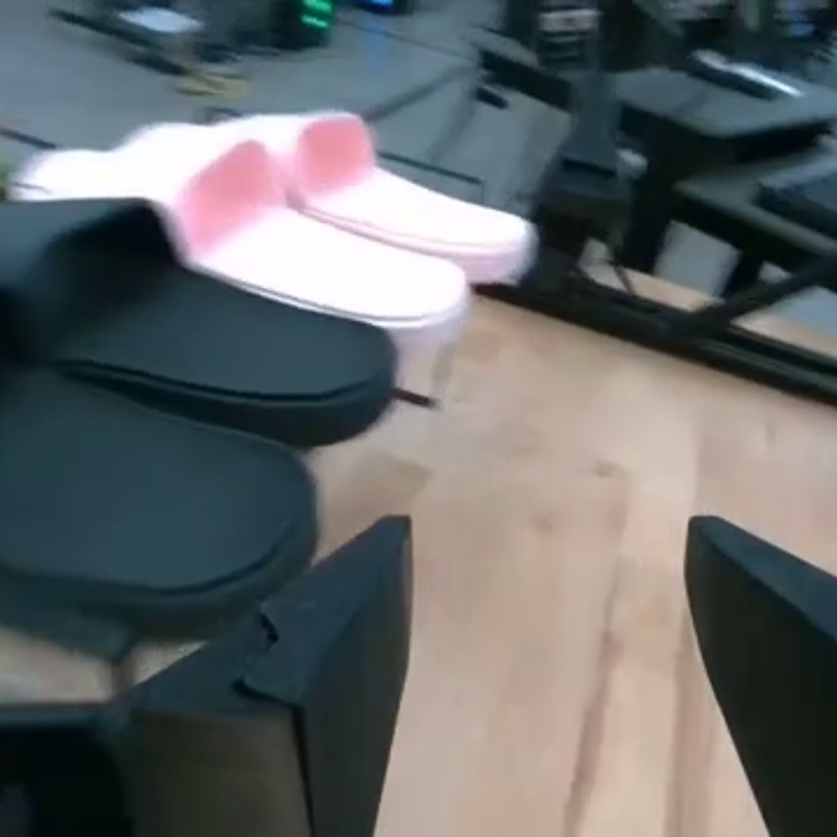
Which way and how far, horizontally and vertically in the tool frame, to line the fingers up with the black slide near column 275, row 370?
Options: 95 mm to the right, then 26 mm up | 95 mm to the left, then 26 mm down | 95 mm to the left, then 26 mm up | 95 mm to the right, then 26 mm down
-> 95 mm to the left, then 26 mm down
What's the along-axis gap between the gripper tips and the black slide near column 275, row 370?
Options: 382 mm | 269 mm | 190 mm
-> 190 mm
